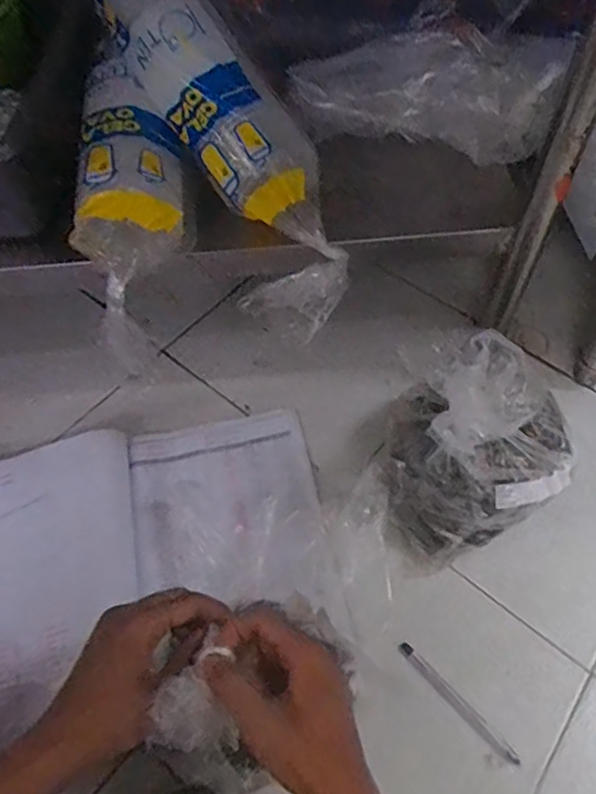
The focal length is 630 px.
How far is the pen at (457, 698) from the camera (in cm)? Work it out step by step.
Opposite edges: (400, 644), (519, 766)
Real span across the view ≈ 16.0 cm
Span in the image = √((519 - 400)² + (766 - 644)²) = 170 px
Depth = focal length × real span / span in the image = 630 × 16.0 / 170 = 59.3 cm
